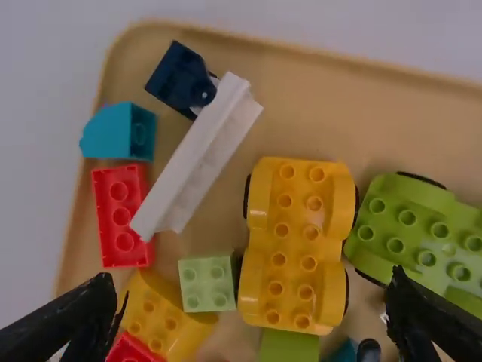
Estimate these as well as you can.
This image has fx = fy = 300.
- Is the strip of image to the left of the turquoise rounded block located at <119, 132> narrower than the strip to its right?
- yes
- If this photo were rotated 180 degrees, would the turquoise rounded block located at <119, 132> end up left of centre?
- no
